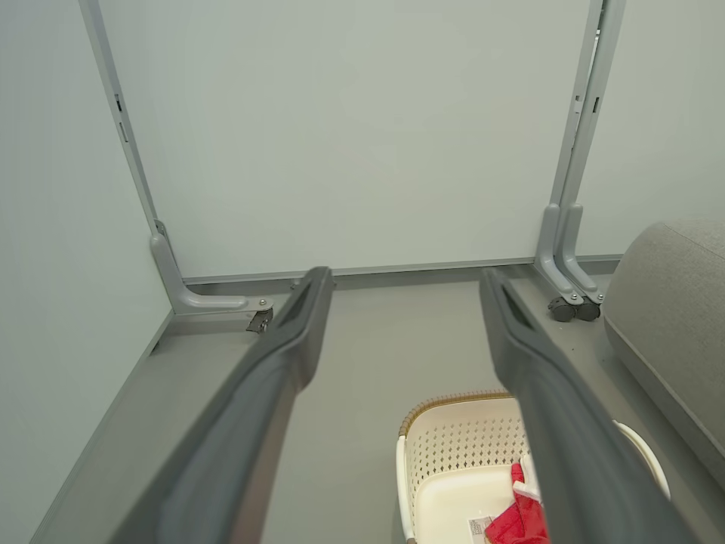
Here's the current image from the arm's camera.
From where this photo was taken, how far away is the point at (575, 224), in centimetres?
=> It's 93.6 cm away.
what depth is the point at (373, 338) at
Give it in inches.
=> Roughly 34.3 in.
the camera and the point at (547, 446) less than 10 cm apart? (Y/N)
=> Y
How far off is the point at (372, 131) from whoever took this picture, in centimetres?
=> That's 81.1 cm.
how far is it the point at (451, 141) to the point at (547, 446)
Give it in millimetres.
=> Straight line: 852 mm.
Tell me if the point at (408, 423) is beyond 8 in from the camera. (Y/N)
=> Y
